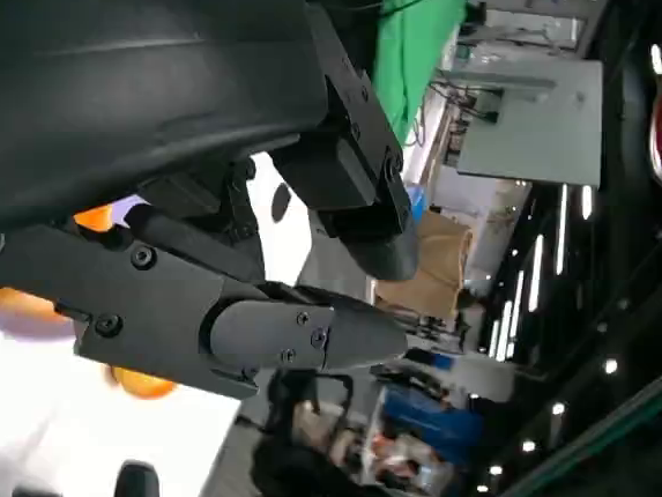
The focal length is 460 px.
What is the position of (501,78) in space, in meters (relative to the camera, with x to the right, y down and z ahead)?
(0.492, -0.493, 1.295)

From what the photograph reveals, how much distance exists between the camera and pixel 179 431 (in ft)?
1.70

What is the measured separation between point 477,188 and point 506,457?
3.09 meters

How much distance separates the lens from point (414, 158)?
1.32 metres

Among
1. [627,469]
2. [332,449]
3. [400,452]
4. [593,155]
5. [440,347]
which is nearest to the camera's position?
[593,155]

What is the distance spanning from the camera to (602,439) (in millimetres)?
3482

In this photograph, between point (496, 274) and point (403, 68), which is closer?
point (403, 68)

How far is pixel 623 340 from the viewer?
356.6 cm

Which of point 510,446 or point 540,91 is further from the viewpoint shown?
point 510,446

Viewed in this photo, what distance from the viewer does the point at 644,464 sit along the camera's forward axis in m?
3.13

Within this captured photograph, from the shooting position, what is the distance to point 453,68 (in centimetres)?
136.0

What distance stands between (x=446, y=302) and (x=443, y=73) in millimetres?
672

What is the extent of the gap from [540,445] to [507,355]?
100.3 cm

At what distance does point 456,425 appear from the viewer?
4960 mm

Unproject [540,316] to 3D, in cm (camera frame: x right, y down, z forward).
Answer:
(232.3, 75.4, 502.5)

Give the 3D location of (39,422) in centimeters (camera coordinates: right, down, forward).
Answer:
(-20.2, 12.1, 31.5)

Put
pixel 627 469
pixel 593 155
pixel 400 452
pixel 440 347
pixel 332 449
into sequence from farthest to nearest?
1. pixel 440 347
2. pixel 400 452
3. pixel 627 469
4. pixel 332 449
5. pixel 593 155

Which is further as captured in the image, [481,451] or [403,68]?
[481,451]

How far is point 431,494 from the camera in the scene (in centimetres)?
464.2

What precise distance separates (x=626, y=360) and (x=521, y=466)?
1.90 m

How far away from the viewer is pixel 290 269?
0.77 metres

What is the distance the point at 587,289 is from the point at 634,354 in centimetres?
94.4

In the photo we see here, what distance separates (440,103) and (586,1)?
189.00 inches
